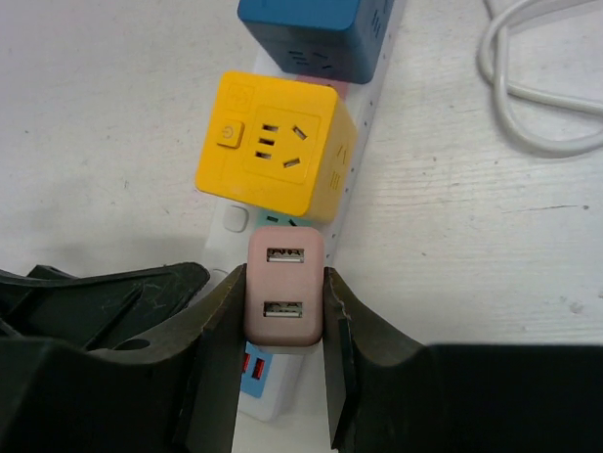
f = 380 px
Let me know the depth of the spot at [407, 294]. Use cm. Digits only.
23.6
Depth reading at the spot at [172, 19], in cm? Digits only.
30.3
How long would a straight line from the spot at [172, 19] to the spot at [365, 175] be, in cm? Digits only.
20.1
